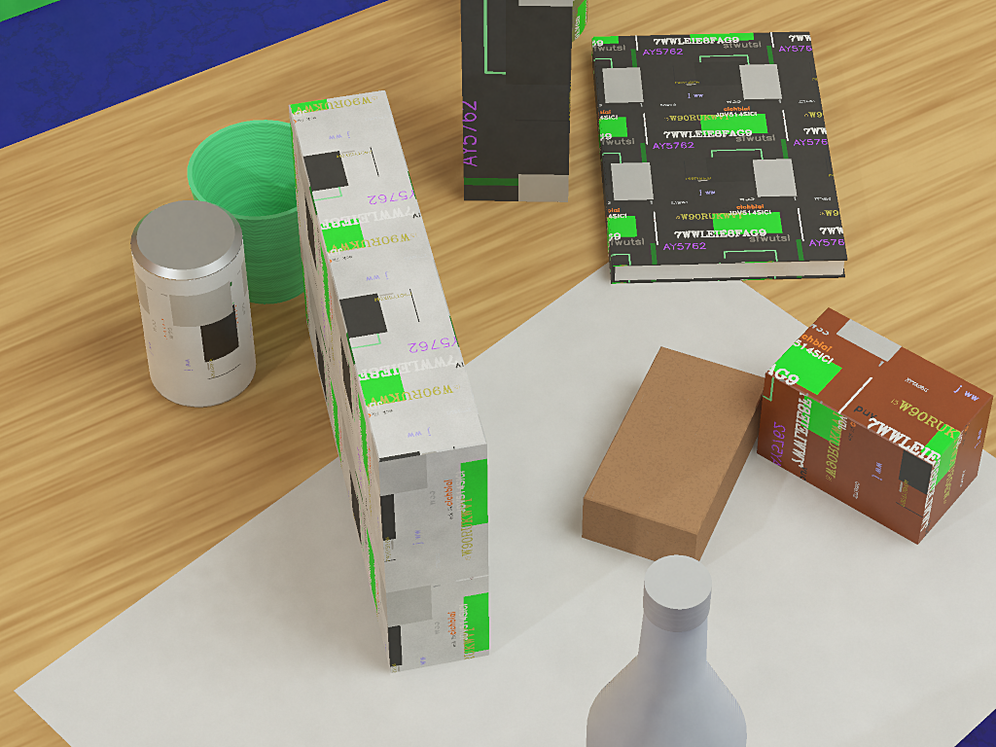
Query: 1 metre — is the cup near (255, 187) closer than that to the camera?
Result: No
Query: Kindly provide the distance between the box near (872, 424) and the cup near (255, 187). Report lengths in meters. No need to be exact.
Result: 0.4 metres
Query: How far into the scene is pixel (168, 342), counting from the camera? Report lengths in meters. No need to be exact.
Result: 1.6 metres
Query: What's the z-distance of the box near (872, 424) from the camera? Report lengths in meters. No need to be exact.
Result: 1.5 metres
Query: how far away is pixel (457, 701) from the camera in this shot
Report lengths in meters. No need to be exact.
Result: 1.5 metres
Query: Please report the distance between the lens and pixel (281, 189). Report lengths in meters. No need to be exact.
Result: 1.7 metres
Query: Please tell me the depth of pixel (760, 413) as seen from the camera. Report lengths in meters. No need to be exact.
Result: 1.6 metres
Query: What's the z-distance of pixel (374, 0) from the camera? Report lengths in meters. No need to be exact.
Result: 3.1 metres
